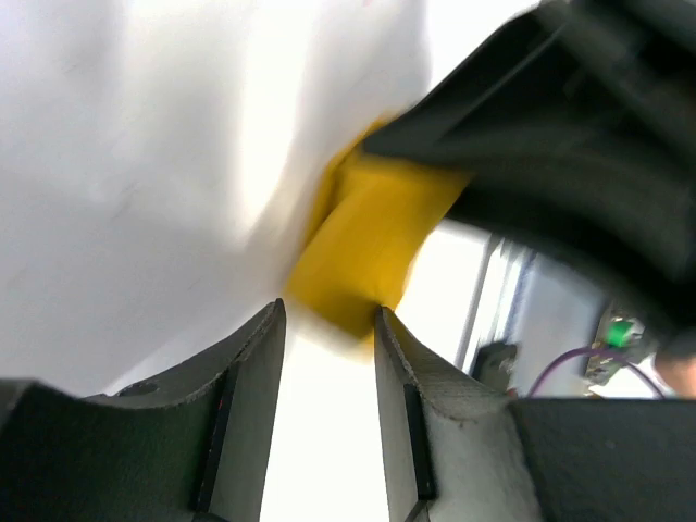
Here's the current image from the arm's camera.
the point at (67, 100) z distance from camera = 0.104 meters
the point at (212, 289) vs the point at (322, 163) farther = the point at (322, 163)
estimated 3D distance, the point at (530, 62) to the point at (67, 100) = 0.130 meters
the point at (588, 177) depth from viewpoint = 0.103 meters
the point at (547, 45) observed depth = 0.128 meters
